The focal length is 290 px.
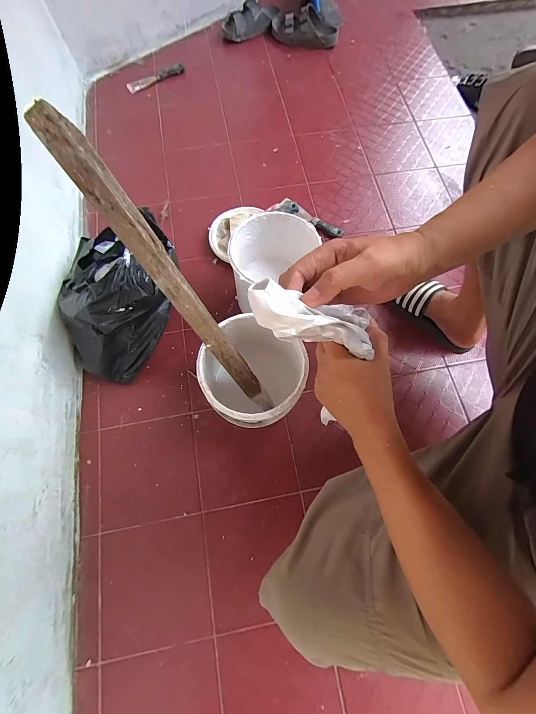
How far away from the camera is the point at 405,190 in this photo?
850mm

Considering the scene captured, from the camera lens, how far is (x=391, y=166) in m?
0.870

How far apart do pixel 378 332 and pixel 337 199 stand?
0.644 meters

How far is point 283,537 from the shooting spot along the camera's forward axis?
21.89 inches

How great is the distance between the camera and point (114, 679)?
0.490 metres

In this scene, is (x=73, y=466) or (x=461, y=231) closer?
(x=461, y=231)

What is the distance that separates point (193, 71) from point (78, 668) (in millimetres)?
1669

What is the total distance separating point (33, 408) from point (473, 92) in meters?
1.569

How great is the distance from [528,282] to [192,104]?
1.134 m

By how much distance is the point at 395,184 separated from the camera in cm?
85.7

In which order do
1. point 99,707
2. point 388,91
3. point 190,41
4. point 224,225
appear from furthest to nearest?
point 190,41, point 388,91, point 224,225, point 99,707

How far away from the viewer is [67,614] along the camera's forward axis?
0.510 meters

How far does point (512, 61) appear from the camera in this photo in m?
1.044

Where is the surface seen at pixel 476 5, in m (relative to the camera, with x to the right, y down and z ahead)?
(0.851, -1.431, 1.167)

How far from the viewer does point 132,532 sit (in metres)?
0.560

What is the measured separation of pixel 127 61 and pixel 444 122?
117.2cm

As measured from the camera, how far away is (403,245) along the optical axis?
0.251 metres

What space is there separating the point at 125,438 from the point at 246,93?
3.766 ft

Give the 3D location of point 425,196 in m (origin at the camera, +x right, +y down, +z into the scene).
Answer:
(0.460, -0.468, 0.834)

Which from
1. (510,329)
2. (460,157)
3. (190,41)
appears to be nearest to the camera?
(510,329)

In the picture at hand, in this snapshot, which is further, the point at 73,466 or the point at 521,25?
the point at 521,25

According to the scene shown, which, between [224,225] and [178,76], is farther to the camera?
[178,76]

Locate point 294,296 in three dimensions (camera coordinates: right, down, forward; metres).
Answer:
(0.023, -0.052, 0.247)
